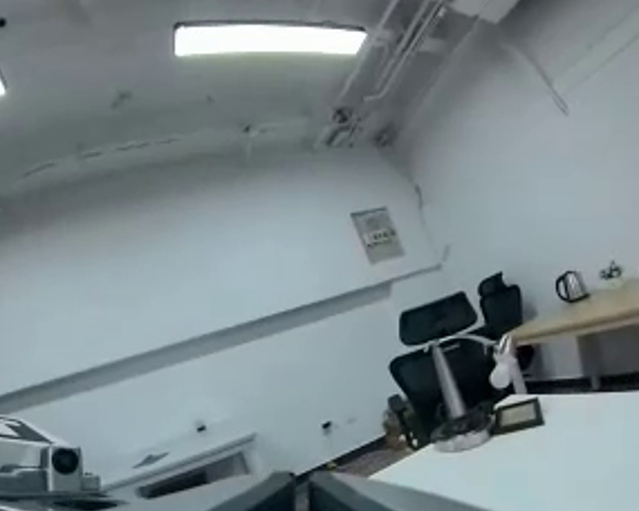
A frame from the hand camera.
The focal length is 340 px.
Estimate depth: the surface at column 503, row 245. about 9.6 feet
What's the depth to the surface at column 326, row 171? about 11.6 feet
Work out how far the surface at column 86, row 207 is from the camera's viewpoint. about 8.4 feet
